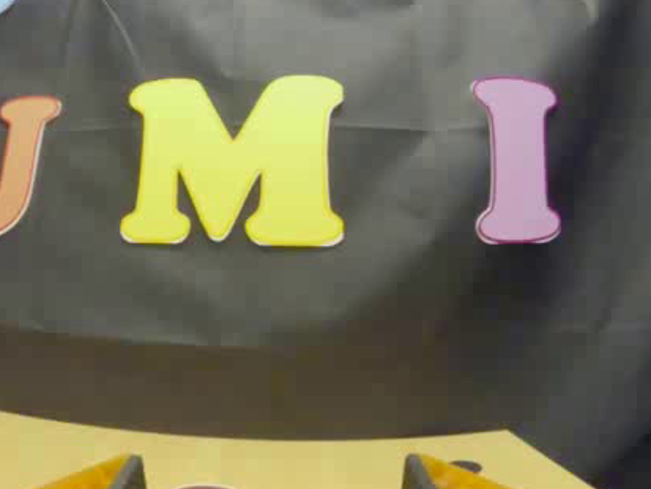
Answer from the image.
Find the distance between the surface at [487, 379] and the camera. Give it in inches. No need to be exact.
Around 31 inches
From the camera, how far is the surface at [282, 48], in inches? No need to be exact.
Around 33 inches
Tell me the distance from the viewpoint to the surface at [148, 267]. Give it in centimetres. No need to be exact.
Around 76 centimetres
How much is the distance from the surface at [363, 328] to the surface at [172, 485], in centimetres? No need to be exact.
Around 39 centimetres
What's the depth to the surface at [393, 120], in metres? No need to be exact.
Around 0.82 metres
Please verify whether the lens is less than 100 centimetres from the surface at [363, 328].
Yes
